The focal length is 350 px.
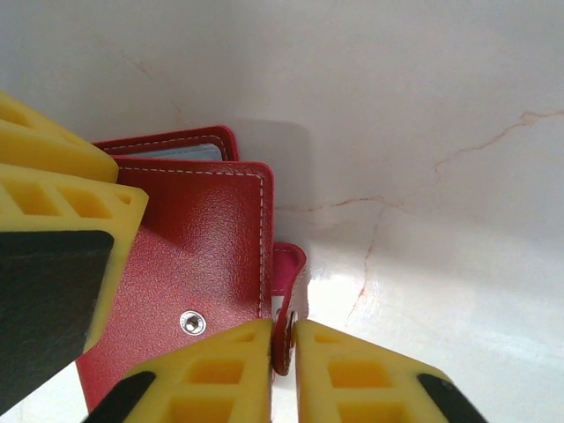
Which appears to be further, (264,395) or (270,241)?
(270,241)

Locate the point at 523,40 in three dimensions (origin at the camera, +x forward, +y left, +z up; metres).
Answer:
(0.098, -0.069, 0.049)

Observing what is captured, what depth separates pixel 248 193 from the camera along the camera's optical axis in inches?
3.85

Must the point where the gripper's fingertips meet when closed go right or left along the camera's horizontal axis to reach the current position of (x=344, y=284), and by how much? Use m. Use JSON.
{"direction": "right", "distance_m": 0.022}

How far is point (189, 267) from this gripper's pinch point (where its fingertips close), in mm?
36

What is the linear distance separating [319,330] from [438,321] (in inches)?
2.62

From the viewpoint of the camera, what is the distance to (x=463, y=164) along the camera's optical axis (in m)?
0.109

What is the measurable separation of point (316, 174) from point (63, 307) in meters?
0.079

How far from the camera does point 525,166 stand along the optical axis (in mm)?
107

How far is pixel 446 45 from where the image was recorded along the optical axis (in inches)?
3.94

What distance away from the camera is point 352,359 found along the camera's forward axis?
70 mm

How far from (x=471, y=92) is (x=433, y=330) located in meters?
0.083

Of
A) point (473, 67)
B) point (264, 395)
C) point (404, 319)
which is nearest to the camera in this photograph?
point (264, 395)

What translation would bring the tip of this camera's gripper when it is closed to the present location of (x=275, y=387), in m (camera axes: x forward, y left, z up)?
(0.050, 0.003, -0.040)

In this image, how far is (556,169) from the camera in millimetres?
107

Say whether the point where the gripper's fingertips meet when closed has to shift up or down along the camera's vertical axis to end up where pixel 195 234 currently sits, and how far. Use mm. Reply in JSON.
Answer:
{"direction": "up", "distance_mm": 27}

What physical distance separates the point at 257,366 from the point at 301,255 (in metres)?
0.057

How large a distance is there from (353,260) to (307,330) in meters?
0.047

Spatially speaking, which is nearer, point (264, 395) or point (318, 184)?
point (264, 395)

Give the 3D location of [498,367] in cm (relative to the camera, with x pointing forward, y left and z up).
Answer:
(12.9, -8.2, -5.9)

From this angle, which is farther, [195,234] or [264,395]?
[195,234]

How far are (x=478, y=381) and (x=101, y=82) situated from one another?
17.4cm

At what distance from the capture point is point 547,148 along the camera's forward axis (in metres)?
0.105

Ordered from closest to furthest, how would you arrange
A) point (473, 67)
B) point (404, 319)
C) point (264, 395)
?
point (264, 395) → point (473, 67) → point (404, 319)

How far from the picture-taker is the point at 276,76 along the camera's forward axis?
10.8 centimetres

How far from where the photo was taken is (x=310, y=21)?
0.335 ft

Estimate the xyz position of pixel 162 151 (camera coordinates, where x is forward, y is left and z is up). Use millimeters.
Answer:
(115, 39, 20)
